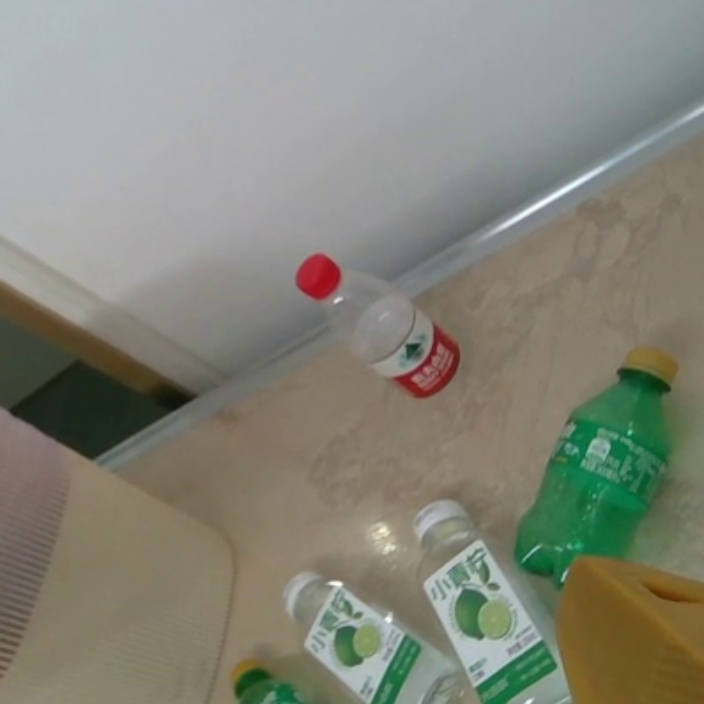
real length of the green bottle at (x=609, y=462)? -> 155 millimeters
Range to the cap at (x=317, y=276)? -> 507 millimeters
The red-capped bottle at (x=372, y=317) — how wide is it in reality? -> 59 millimeters
